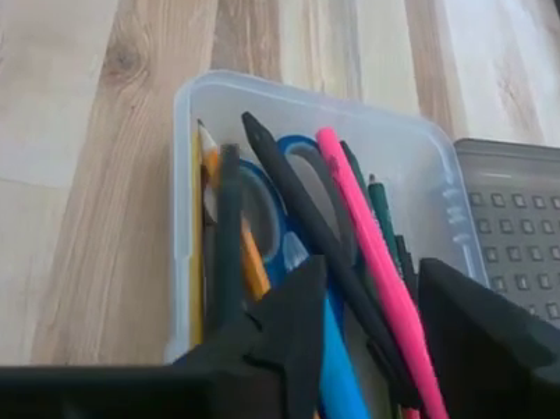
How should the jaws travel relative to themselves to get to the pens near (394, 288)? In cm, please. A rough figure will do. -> right 1 / down 4 / forward 6
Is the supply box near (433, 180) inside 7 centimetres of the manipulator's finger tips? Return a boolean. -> False
